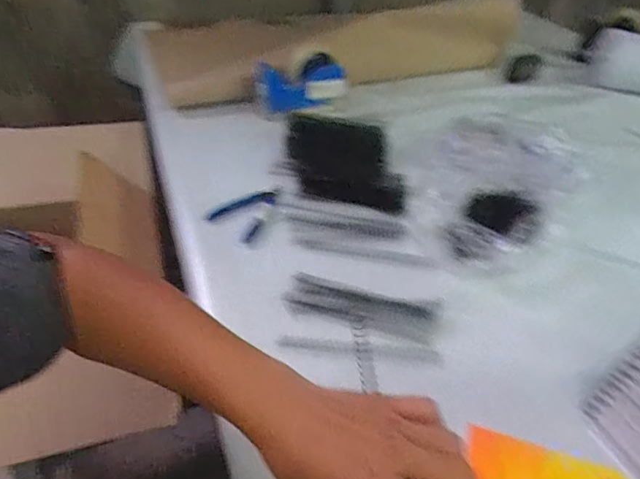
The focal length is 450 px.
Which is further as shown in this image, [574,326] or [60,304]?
[574,326]

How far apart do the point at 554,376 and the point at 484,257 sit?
0.15 metres

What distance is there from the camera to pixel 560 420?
45.0 cm

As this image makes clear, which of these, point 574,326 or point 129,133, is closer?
point 574,326

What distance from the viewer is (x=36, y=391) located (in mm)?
508

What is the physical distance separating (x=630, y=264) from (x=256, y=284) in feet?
1.57

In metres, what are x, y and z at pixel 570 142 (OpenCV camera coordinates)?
(0.367, -0.143, 0.657)

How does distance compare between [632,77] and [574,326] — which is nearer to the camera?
[574,326]

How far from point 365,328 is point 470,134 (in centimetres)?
37.0

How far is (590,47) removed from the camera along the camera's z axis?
1061 mm

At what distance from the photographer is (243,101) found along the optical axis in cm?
80.2

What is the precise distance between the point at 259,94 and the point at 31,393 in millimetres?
549

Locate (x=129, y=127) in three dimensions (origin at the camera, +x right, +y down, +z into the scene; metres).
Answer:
(-0.347, -0.205, 0.824)

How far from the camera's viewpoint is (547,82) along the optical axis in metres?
1.03

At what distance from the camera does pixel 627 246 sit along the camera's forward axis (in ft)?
1.94

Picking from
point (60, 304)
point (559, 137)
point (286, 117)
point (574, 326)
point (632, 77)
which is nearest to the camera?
point (60, 304)

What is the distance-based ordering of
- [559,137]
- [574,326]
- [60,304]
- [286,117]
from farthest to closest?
1. [286,117]
2. [559,137]
3. [574,326]
4. [60,304]

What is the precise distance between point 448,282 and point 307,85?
1.426 ft

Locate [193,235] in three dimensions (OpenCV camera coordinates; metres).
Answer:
(-0.157, -0.005, 0.561)

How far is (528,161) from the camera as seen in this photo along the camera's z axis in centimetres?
61.8

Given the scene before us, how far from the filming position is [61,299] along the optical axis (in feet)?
0.95

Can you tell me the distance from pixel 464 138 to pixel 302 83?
11.42 inches

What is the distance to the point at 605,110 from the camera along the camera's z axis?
0.93 meters
